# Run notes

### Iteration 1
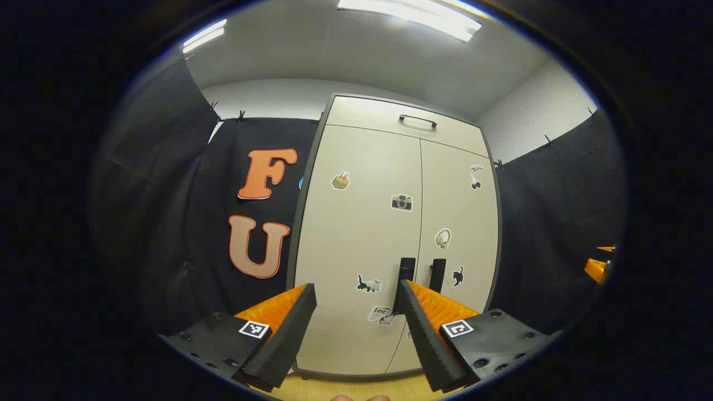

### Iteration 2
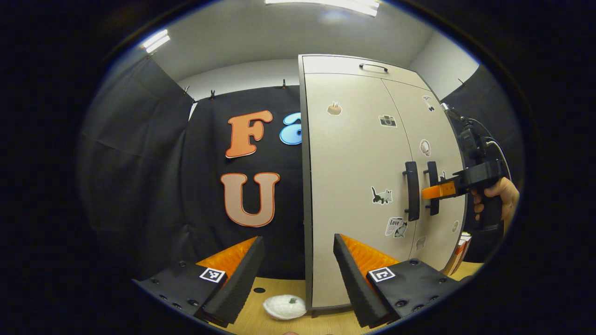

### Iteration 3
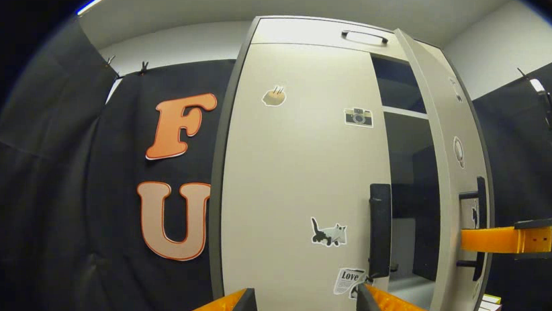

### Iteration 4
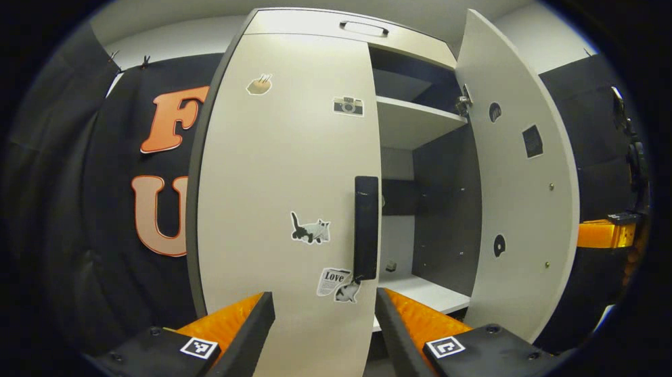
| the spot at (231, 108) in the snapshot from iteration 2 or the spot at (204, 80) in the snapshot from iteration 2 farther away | the spot at (204, 80) in the snapshot from iteration 2 |
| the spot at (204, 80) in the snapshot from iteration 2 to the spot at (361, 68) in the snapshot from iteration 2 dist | 207 cm |
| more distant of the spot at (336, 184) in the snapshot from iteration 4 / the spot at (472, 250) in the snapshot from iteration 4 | the spot at (472, 250) in the snapshot from iteration 4 |
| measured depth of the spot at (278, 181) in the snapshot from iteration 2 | 73 cm |
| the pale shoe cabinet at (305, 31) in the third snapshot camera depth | 43 cm |
